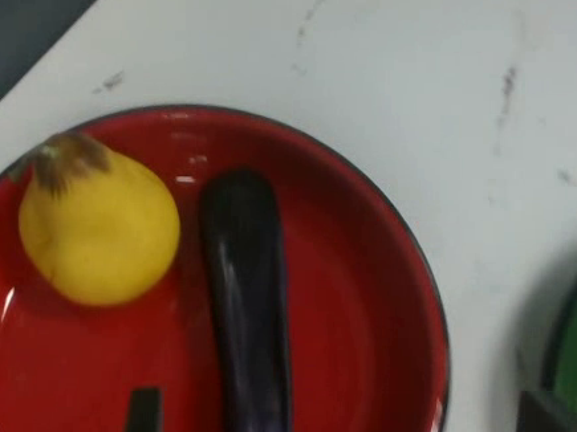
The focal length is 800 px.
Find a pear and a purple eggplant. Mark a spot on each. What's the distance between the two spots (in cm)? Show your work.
Pear: at (102, 224), depth ≈ 36.0 cm
Purple eggplant: at (248, 330), depth ≈ 36.8 cm
Gap across the image ≈ 8.2 cm
Depth gap = 36.8 - 36.0 = 0.8 cm
Total distance = √(gap across the image² + depth gap²) = √(8.2² + 0.8²) = 8.2 cm
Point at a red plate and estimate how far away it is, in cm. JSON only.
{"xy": [352, 265], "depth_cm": 39.4}
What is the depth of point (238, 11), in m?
0.45
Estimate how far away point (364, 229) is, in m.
0.39
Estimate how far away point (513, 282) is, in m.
0.40
